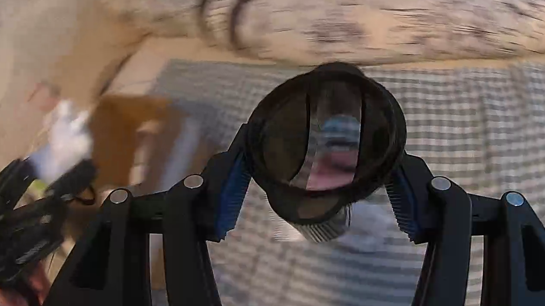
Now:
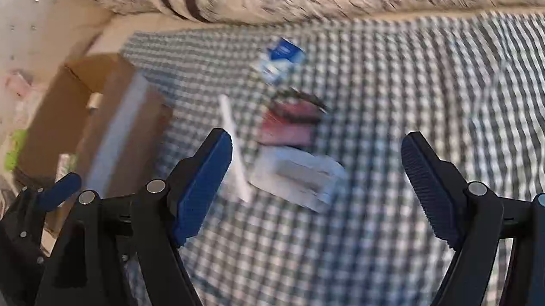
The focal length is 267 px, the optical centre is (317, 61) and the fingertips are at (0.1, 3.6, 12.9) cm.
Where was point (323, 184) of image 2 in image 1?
[369, 229]
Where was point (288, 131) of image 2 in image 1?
[338, 179]
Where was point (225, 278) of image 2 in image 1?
out of view
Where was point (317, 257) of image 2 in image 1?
[361, 289]
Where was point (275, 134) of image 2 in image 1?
[325, 181]
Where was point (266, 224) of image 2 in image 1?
[314, 261]
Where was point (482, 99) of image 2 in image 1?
[509, 151]
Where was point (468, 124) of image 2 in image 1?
[495, 176]
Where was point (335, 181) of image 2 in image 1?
[379, 225]
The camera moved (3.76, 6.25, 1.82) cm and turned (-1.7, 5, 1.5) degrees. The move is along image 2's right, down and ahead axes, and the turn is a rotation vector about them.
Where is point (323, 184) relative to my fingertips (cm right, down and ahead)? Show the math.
In image 1: (369, 229)
Lens distortion: too large to triangulate
Estimated depth ≈ 26.8 cm
Right of the camera ≈ 0.7 cm
Down from the camera ≈ 13.4 cm
Offset = (right, down, depth) - fingertips = (0.7, 13.4, 26.8) - (0.1, 3.6, 12.9) = (0.6, 9.8, 13.9) cm
Is that point where the fingertips would close? no
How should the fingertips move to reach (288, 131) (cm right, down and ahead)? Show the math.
In image 1: (338, 179)
Lens distortion: too large to triangulate
Estimated depth ≈ 32.9 cm
Right of the camera ≈ -3.6 cm
Down from the camera ≈ 8.9 cm
Offset = (right, down, depth) - fingertips = (-3.6, 8.9, 32.9) - (0.1, 3.6, 12.9) = (-3.7, 5.3, 20.0) cm
Is that point where the fingertips would close? no
